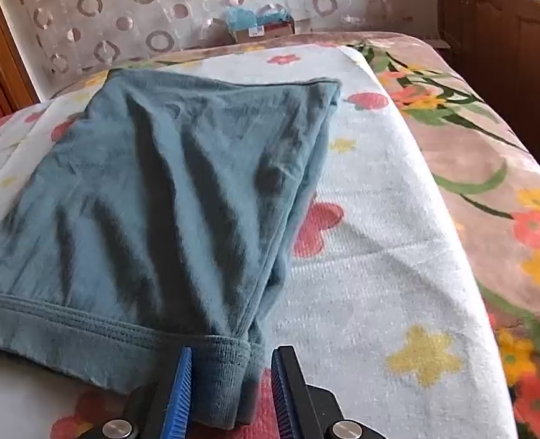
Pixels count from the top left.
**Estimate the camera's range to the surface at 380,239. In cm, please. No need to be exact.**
The depth is 18 cm.

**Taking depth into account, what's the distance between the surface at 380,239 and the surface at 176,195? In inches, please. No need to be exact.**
Roughly 4 in.

